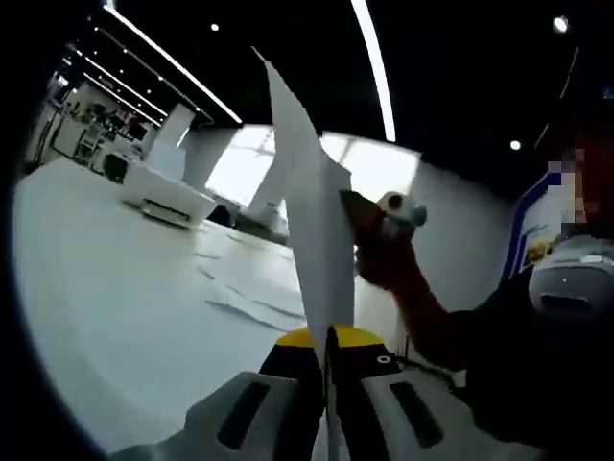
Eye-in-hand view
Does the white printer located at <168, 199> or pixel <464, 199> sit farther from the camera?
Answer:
pixel <464, 199>
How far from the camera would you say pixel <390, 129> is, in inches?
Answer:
86.3 inches
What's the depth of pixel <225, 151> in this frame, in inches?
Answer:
163.6 inches
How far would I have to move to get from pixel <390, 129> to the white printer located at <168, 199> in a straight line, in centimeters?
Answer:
241.5 centimeters
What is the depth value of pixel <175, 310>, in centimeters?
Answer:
22.3 centimeters
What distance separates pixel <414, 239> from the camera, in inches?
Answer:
94.4 inches
